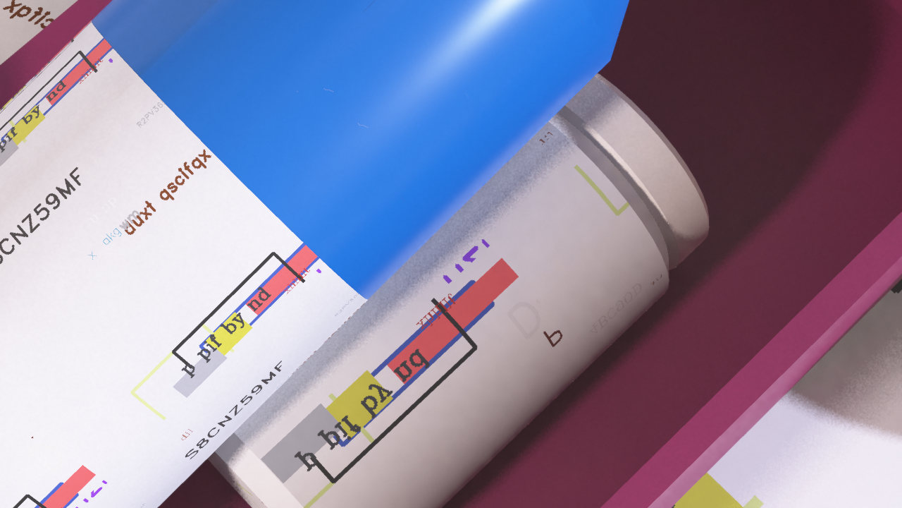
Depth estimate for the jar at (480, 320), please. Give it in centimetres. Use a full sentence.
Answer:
Looking through the camera, the jar at (480, 320) is about 48.8 cm away.
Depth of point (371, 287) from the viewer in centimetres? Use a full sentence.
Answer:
The distance between the lens and point (371, 287) is 44.5 cm.
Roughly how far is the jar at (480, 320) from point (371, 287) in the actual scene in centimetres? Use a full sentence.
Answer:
The jar at (480, 320) and point (371, 287) sit about 5.0 cm from each other.
